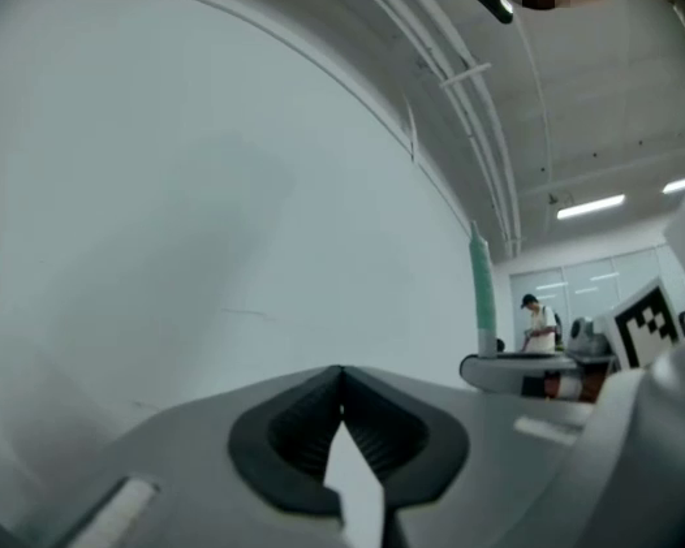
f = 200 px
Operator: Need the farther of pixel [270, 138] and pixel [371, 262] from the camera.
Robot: pixel [371, 262]
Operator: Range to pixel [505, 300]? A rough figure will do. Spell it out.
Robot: three hundred twenty-six centimetres
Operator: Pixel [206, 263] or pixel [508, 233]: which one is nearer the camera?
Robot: pixel [206, 263]
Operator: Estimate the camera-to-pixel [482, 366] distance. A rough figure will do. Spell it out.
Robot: fourteen centimetres
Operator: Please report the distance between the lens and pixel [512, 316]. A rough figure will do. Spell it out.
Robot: three hundred nine centimetres
